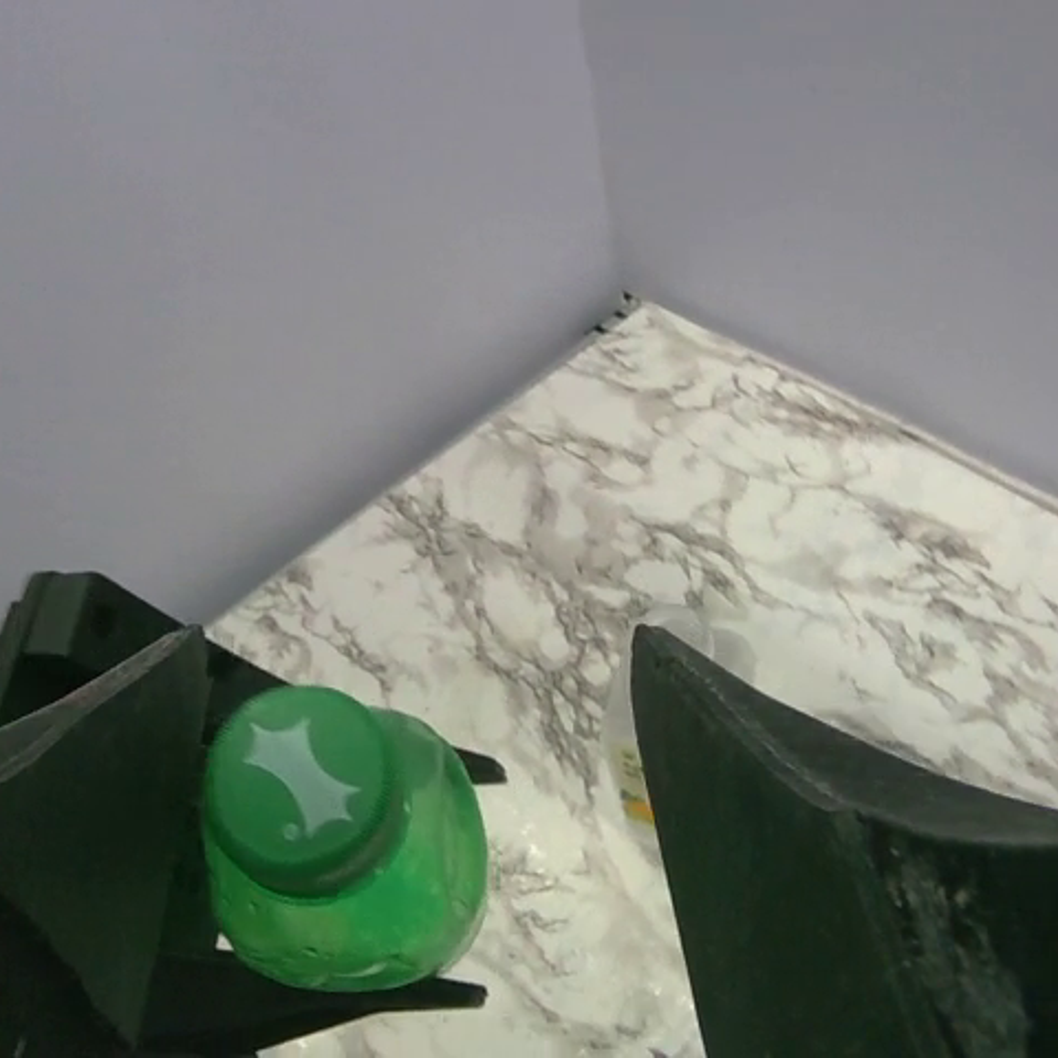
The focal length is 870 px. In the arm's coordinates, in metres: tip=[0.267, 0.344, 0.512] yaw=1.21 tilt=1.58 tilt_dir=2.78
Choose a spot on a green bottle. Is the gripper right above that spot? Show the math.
Green bottle: at (342, 821)
Where the gripper would land: (478, 772)
Error right in the image ≈ -0.009 m
Error up in the image ≈ -0.032 m
Image right, in the arm's axes = (cos(yaw), sin(yaw)) = (cos(1.21), sin(1.21)) = (0.353, 0.936)
Image up, in the arm's axes = (-sin(yaw), cos(yaw)) = (-0.936, 0.353)
Move = error right · image right + error up · image up = -0.009 · (0.353, 0.936) + (-0.032) · (-0.936, 0.353) = (0.027, -0.020) m
Goal = tip + move = (0.267, 0.344) + (0.027, -0.020) = (0.294, 0.324) m
Length of the move = √(0.027² + (-0.020)²) = 0.034 m
Lined up (within 0.02 m)? 0.034 ≥ 0.02, so no
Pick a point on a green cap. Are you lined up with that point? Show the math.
Green cap: at (303, 803)
Where the gripper would land: (478, 772)
Error right in the image ≈ -0.014 m
Error up in the image ≈ -0.030 m
Image right, in the arm's axes = (cos(yaw), sin(yaw)) = (cos(1.21), sin(1.21)) = (0.353, 0.936)
Image up, in the arm's axes = (-sin(yaw), cos(yaw)) = (-0.936, 0.353)
Move = error right · image right + error up · image up = -0.014 · (0.353, 0.936) + (-0.030) · (-0.936, 0.353) = (0.023, -0.024) m
Goal = tip + move = (0.267, 0.344) + (0.023, -0.024) = (0.290, 0.320) m
Length of the move = √(0.023² + (-0.024)²) = 0.033 m
Lined up (within 0.02 m)? 0.033 ≥ 0.02, so no
